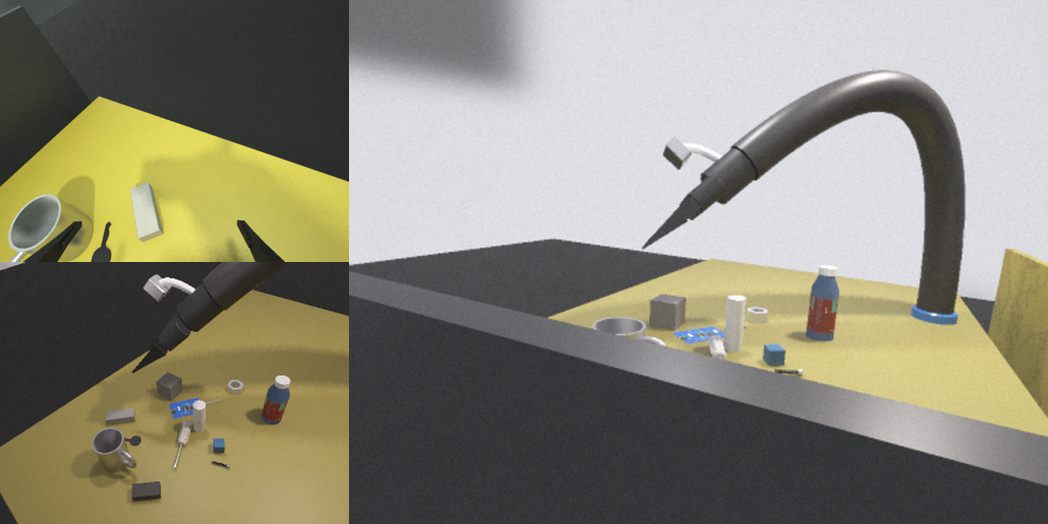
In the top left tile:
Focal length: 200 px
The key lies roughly 0.191 meters from the fingertips.
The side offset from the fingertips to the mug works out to 0.176 meters to the left.
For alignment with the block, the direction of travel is left.
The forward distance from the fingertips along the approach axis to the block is 0.130 meters.
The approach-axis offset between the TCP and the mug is 0.137 meters.
